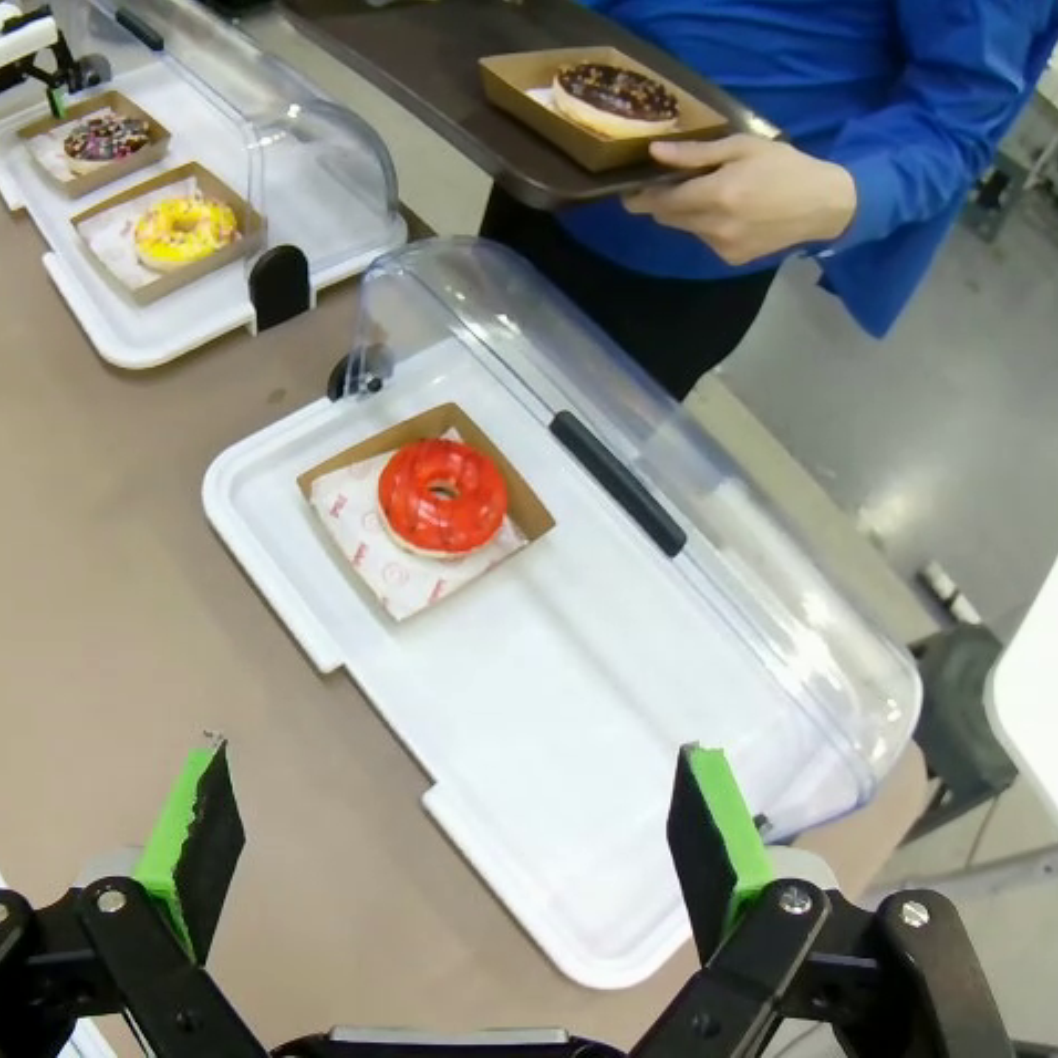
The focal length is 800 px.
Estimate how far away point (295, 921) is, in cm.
45.0
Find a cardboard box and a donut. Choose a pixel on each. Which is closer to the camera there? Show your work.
Cardboard box: pixel (507, 74), depth ≈ 45.3 cm
Donut: pixel (443, 499), depth ≈ 56.4 cm
Compare the depths: 45.3 < 56.4
Closer: cardboard box
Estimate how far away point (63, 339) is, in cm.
62.4
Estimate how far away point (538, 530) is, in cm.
56.9
